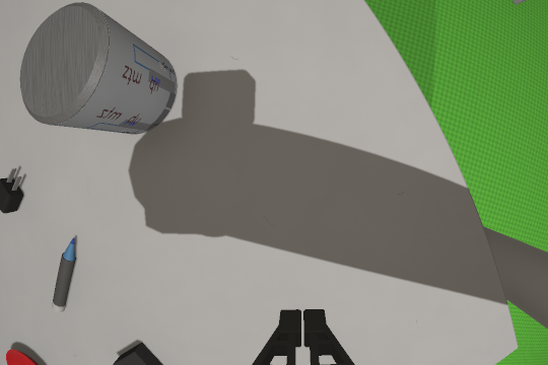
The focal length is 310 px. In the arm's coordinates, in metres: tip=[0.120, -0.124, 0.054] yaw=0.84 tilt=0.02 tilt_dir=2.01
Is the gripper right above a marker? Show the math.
Marker: at (64, 278)
Going straight down, the gripper lands at: (300, 241)
Gap right in the picture ~ -0.233 m
Gap up in the picture ~ -0.042 m
Picture right, in the arm's axes = (cos(yaw), sin(yaw)) = (cos(0.84), sin(0.84)) = (0.667, 0.745)
Picture up, in the arm's axes = (-sin(yaw), cos(yaw)) = (-0.745, 0.667)
Move = gap right * picture right + gap up * picture up = -0.233 * (0.667, 0.745) + (-0.042) * (-0.745, 0.667) = (-0.124, -0.202) m
Target = tip + move = (0.120, -0.124) + (-0.124, -0.202) = (-0.004, -0.326) m
Distance to move = sqrt((-0.124)**2 + (-0.202)**2) = 0.237 m
Lined up (within 0.02 m)? 0.237 >= 0.02, so no
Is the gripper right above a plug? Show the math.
Plug: at (8, 193)
Going straight down, the gripper lands at: (300, 241)
Gap right in the picture ~ -0.297 m
Gap up in the picture ~ 0.044 m
Picture right, in the arm's axes = (cos(yaw), sin(yaw)) = (cos(0.84), sin(0.84)) = (0.667, 0.745)
Picture up, in the arm's axes = (-sin(yaw), cos(yaw)) = (-0.745, 0.667)
Move = gap right * picture right + gap up * picture up = -0.297 * (0.667, 0.745) + 0.044 * (-0.745, 0.667) = (-0.231, -0.192) m
Target = tip + move = (0.120, -0.124) + (-0.231, -0.192) = (-0.111, -0.316) m
Distance to move = sqrt((-0.231)**2 + (-0.192)**2) = 0.300 m
Lined up (within 0.02 m)? 0.300 >= 0.02, so no
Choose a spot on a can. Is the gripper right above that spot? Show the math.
Can: at (94, 74)
Going straight down, the gripper lands at: (300, 241)
Gap right in the picture ~ -0.104 m
Gap up in the picture ~ 0.114 m
Picture right, in the arm's axes = (cos(yaw), sin(yaw)) = (cos(0.84), sin(0.84)) = (0.667, 0.745)
Picture up, in the arm's axes = (-sin(yaw), cos(yaw)) = (-0.745, 0.667)
Move = gap right * picture right + gap up * picture up = -0.104 * (0.667, 0.745) + 0.114 * (-0.745, 0.667) = (-0.154, -0.001) m
Target = tip + move = (0.120, -0.124) + (-0.154, -0.001) = (-0.034, -0.125) m
Distance to move = sqrt((-0.154)**2 + (-0.001)**2) = 0.154 m
Lined up (within 0.02 m)? 0.154 >= 0.02, so no
